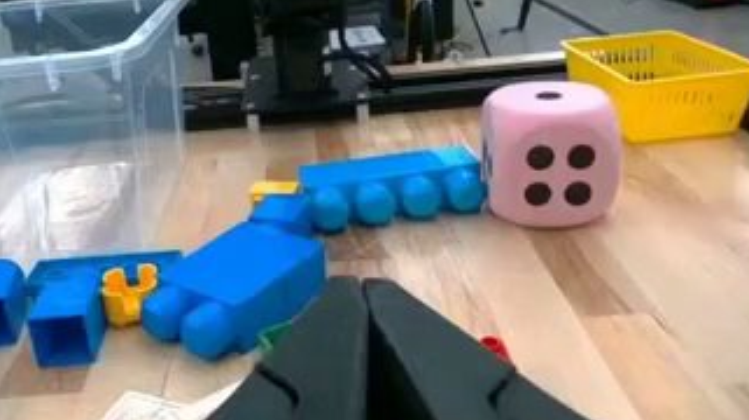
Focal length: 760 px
**Question:** Current distance from fingertips to the small blue block at (283, 211), in cm?
**Answer:** 38.2 centimeters

**Question:** Figure out the distance from the fingertips to the pink die at (554, 143). [cm]
**Answer:** 40.0 centimeters

